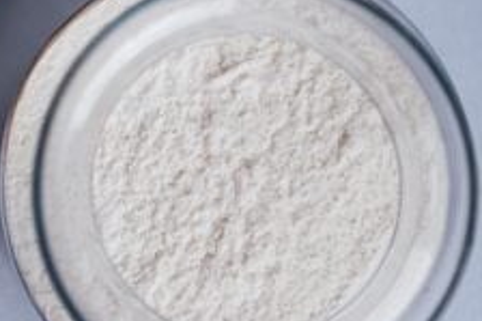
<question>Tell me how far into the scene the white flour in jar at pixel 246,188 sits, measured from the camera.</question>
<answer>50.2 centimetres.</answer>
